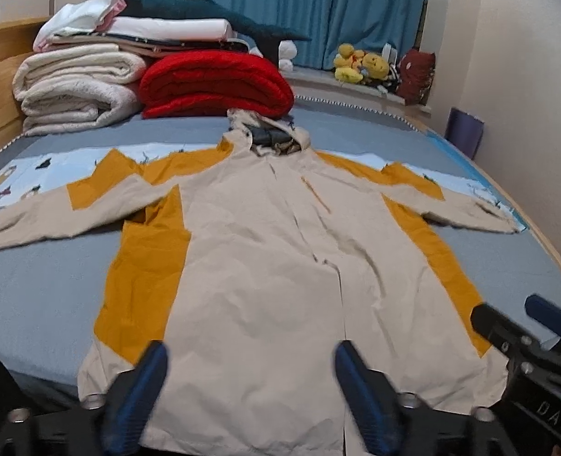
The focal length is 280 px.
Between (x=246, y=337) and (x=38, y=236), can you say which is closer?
(x=246, y=337)

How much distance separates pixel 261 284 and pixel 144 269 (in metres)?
0.151

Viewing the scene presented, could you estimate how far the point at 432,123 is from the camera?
1.528 meters

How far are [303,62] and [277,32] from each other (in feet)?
3.392

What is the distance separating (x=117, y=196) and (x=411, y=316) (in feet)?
1.686

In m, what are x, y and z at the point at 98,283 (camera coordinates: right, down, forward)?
(-0.260, 0.073, 0.339)

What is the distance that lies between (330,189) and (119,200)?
0.432 metres

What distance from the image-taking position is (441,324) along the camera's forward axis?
0.352m

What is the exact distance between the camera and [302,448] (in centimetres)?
23.3

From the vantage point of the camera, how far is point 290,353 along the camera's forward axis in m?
0.287

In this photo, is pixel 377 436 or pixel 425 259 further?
pixel 425 259

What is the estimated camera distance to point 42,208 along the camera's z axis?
0.445m

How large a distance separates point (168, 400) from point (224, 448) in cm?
7.9

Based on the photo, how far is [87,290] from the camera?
0.325 metres

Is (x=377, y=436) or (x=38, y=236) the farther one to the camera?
(x=38, y=236)

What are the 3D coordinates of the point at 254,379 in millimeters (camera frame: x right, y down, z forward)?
(-25, 158, 264)

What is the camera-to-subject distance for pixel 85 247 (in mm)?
390

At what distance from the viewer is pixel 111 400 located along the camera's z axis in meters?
0.061

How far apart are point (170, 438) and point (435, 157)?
126.6 cm

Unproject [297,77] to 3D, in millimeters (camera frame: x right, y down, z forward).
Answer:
(111, -823, 1387)

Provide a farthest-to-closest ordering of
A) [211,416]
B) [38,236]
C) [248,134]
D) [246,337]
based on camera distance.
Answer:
[248,134] > [38,236] > [246,337] > [211,416]

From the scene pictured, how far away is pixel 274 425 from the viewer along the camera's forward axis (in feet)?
0.778

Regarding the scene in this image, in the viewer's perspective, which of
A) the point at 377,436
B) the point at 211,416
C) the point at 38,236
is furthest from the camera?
the point at 38,236
